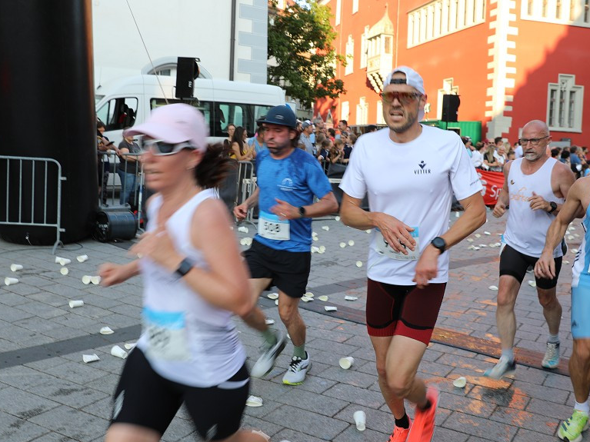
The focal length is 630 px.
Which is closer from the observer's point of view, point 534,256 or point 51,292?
point 534,256

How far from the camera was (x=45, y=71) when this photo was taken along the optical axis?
847 centimetres

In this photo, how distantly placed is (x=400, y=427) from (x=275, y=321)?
8.85ft

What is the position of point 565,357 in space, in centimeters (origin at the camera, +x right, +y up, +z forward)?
(223, -113, 521)

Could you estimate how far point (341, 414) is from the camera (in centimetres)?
393

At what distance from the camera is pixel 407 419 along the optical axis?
344 centimetres

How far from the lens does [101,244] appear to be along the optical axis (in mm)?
9193

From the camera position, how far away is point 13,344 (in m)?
4.95

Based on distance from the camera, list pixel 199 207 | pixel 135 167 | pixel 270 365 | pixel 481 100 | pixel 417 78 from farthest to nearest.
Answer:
pixel 481 100
pixel 135 167
pixel 270 365
pixel 417 78
pixel 199 207

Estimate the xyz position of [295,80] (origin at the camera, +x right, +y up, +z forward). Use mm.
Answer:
(5, 6767, 30463)

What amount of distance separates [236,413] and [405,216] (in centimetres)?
148

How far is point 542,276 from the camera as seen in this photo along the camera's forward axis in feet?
14.0

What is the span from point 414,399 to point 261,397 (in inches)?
50.1

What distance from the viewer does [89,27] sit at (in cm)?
905

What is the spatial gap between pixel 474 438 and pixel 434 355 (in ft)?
4.92

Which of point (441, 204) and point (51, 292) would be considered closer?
point (441, 204)

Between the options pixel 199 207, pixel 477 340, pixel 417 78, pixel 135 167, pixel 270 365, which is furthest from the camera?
pixel 135 167

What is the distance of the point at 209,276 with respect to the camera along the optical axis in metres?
2.13

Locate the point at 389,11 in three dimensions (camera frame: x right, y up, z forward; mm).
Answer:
(6181, 13658, 41186)

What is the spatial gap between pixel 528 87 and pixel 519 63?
124 centimetres

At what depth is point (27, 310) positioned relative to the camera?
586 cm

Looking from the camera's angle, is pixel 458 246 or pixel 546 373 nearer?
pixel 546 373

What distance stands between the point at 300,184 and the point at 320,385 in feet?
4.72
